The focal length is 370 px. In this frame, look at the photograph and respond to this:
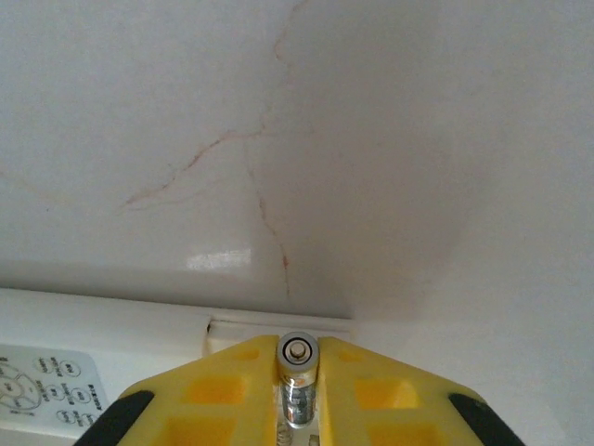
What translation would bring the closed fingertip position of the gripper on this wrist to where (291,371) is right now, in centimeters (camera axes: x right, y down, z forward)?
(-0.2, -0.1, -1.3)

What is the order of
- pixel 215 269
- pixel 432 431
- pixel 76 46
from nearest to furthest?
pixel 432 431, pixel 76 46, pixel 215 269

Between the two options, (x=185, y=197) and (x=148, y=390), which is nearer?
(x=148, y=390)

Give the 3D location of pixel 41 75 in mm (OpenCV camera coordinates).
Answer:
(-58, -34, 83)

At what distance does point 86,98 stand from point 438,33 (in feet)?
0.25

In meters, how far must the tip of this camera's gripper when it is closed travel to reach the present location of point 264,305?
0.02

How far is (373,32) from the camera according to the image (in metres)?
0.07

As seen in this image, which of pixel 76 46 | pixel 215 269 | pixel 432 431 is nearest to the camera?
pixel 432 431

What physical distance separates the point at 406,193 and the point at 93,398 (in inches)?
4.13

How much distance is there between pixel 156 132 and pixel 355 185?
0.05 m

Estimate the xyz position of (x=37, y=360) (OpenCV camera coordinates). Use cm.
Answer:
(-7.3, 3.9, 10.2)

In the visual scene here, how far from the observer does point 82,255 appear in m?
0.10

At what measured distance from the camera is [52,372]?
10.3 cm

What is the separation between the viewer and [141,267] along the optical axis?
0.10 metres

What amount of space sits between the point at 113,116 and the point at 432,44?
0.233ft

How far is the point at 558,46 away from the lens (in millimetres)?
66

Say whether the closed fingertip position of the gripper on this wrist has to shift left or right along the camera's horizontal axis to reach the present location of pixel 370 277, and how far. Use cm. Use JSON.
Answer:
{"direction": "right", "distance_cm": 1.8}

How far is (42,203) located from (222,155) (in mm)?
55

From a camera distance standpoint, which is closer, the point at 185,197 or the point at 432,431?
the point at 432,431

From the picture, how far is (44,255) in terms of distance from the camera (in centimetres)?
10.7

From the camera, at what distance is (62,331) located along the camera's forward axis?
99 mm

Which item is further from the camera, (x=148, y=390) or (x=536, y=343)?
(x=536, y=343)

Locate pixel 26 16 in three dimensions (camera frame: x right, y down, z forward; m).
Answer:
(-0.057, -0.044, 0.077)

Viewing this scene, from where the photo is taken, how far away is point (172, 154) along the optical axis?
0.09 m

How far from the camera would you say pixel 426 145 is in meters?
0.08
